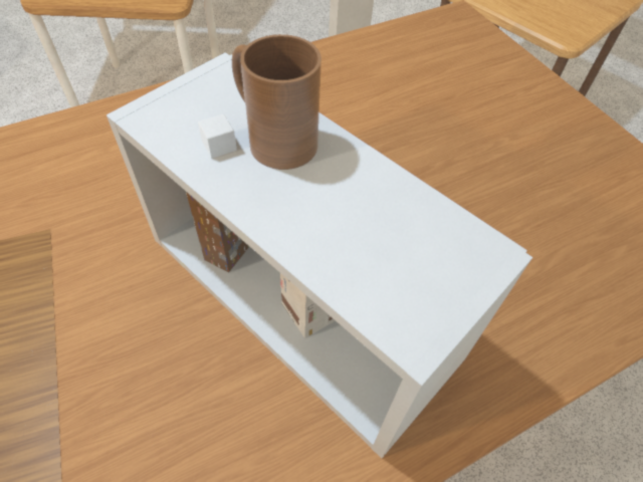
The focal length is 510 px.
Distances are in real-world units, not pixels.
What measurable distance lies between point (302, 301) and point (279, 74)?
23.8 centimetres

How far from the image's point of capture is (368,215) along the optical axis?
0.471 m

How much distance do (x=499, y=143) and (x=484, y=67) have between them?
0.211m

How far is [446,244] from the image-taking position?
0.455 m

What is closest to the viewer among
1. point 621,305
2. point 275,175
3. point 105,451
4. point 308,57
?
point 308,57

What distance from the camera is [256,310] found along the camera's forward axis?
2.116 feet

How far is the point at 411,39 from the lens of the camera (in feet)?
3.395

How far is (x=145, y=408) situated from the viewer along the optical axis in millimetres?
583

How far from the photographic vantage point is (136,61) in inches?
76.13

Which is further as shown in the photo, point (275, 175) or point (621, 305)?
point (621, 305)

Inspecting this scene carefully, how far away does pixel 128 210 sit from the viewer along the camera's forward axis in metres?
0.751

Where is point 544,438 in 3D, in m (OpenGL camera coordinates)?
(0.511, -0.453, -1.168)

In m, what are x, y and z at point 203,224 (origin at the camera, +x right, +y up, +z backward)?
(-0.141, 0.020, -0.610)

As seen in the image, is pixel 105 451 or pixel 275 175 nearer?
pixel 275 175

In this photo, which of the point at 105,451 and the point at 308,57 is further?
the point at 105,451

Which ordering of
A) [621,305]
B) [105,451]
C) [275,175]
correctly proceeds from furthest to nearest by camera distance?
[621,305], [105,451], [275,175]

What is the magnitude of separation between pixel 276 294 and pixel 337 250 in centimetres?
23.3

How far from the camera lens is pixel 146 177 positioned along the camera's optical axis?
613 millimetres

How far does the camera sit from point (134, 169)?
591 millimetres

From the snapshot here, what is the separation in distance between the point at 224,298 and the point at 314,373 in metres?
0.152

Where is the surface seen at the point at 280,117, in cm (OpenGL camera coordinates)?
(-3.6, 10.8, -44.8)

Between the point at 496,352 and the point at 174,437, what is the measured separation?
39.8cm

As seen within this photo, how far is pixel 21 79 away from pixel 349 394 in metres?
1.851
